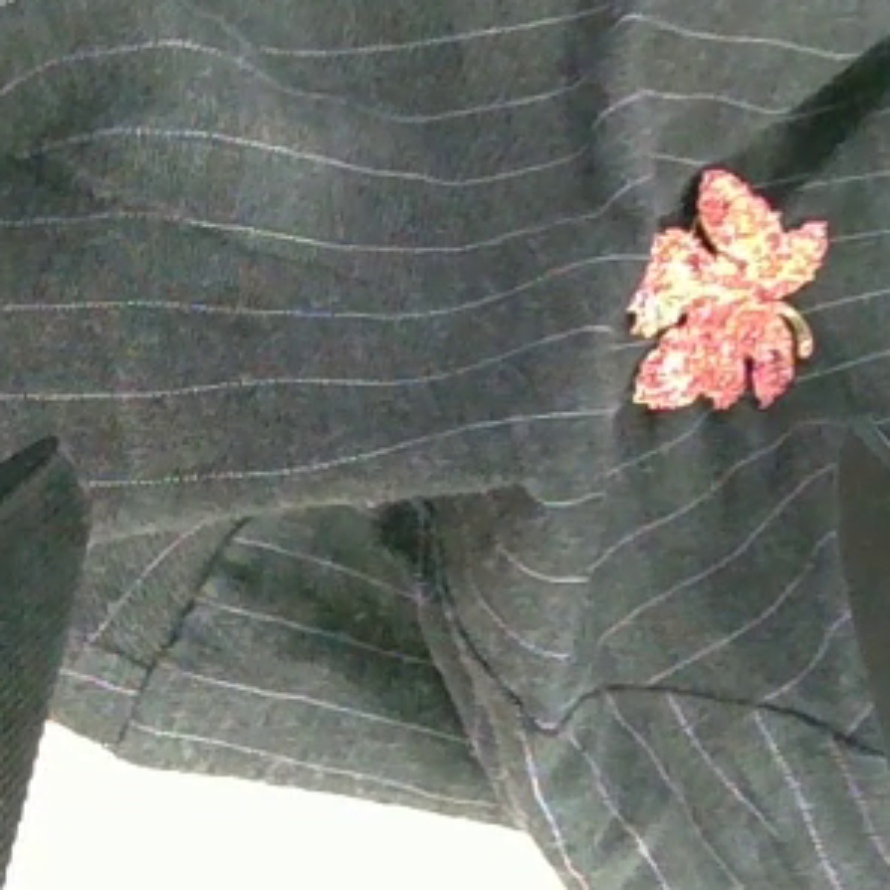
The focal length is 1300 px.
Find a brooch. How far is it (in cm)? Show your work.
Position in the image: (724, 294)
Edge pixels: (710, 404), (742, 179)
Size in pixels = sqrt((742 - 710)^2 + (404 - 179)^2) = 227 px
True size ≈ 4.0 cm
Distance = focal length * true size / size in pixels = 1300 * 4.0 / 227 = 22.9 cm
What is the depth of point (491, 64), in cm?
19.3
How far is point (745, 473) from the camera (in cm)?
23.4
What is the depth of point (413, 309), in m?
0.187
